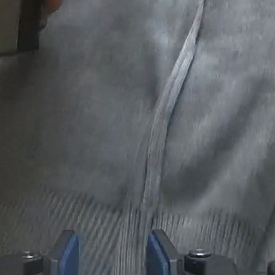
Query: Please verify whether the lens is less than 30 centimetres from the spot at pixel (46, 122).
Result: Yes
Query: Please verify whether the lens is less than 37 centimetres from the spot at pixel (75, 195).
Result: Yes
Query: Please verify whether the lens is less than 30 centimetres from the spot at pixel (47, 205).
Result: Yes
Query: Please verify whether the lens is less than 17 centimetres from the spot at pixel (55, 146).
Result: No
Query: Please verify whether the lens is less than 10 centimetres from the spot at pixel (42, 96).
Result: No
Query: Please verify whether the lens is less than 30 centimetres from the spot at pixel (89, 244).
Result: Yes
